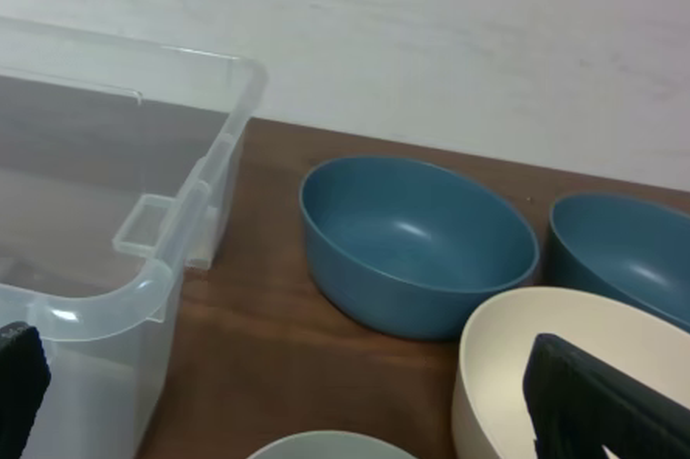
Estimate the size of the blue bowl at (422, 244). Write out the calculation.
Physical size ≈ 15.7 cm
Edges: (306, 248), (537, 248)
Size in the image = 537 - 306 = 231 px
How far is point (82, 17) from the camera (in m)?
0.568
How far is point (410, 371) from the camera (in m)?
0.314
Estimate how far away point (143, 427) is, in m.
0.251
